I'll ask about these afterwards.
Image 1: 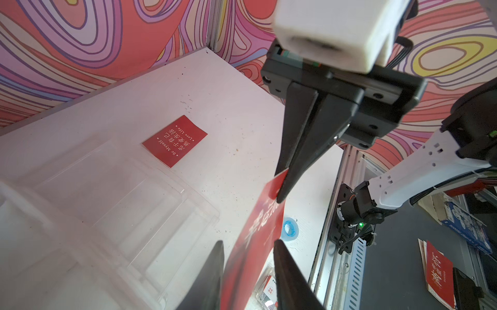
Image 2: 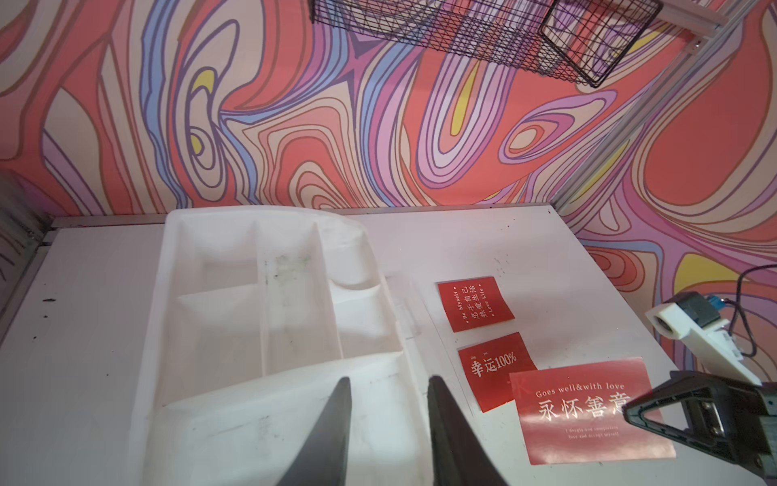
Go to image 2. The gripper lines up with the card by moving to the right.
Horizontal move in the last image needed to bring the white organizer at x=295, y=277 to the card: right.
